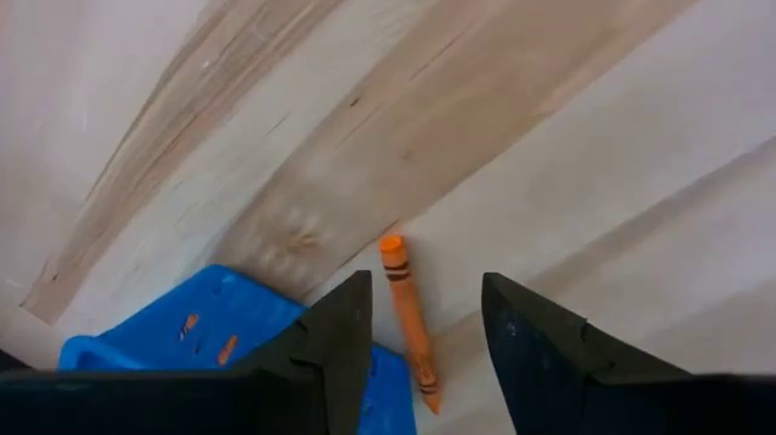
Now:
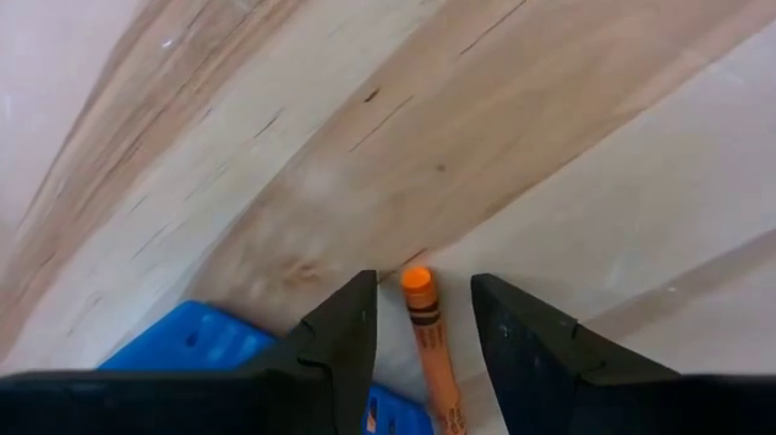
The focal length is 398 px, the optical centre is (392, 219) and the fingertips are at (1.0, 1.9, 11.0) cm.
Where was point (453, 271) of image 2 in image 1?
[419, 236]
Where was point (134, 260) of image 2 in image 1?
[171, 231]
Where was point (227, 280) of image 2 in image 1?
[243, 247]
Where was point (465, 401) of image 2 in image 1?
[437, 353]
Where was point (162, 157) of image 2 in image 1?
[196, 149]
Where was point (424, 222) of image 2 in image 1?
[396, 199]
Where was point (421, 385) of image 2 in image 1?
[400, 338]
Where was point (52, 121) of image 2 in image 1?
[115, 123]
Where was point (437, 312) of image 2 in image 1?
[407, 270]
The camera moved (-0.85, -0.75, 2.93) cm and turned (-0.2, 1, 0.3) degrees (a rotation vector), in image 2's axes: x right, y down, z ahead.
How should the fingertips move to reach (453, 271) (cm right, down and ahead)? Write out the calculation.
Same point in image 1: (419, 236)
Lens distortion: small
Without the rotation = (419, 236) rotated by (0.2, -1, -0.3) degrees = (412, 234)
Disparity in x = 412 − 453 = -41 px
Pixels from centre = 412 − 392 = 20 px
Depth = (focal length × move right − pixels from centre × move ahead) ÷ disparity = (398 × (-0.85) − 20 × 2.93) ÷ (-41) = (-338.3 − 58.6) ÷ (-41) = -396.9 ÷ (-41) = 9.7 cm
Right of the camera = (x − centre x) × depth ÷ focal length = (453 − 392) × 9.7 ÷ 398 = 1.5 cm
Down from the camera = (y − centre y) × depth ÷ focal length = (271 − 219) × 9.7 ÷ 398 = 1.3 cm
From the fingertips = (right, down, depth) − fingertips = (1.5, 1.3, 9.7) − (1.0, 1.9, 11.0) = (0.5, -0.6, -1.3) cm
Is that point where the fingertips would close? maybe
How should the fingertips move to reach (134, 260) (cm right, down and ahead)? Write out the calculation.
Same point in image 1: (171, 231)
Lens distortion: small
Without the rotation = (171, 231) rotated by (0.2, -1, -0.3) degrees = (162, 231)
Disparity in y = 231 − 260 = -29 px
Pixels from centre = 231 − 219 = 12 px
Depth = (focal length × move down − pixels from centre × move ahead) ÷ disparity = (398 × (-0.75) − 12 × 2.93) ÷ (-29) = (-298.5 − 35.16) ÷ (-29) = -333.66 ÷ (-29) = 11.5 cm
Right of the camera = (x − centre x) × depth ÷ focal length = (134 − 392) × 11.5 ÷ 398 = -7.5 cm
Down from the camera = (y − centre y) × depth ÷ focal length = (260 − 219) × 11.5 ÷ 398 = 1.2 cm
From the fingertips = (right, down, depth) − fingertips = (-7.5, 1.2, 11.5) − (1.0, 1.9, 11.0) = (-8.5, -0.7, 0.5) cm
Is that point where the fingertips would close? no
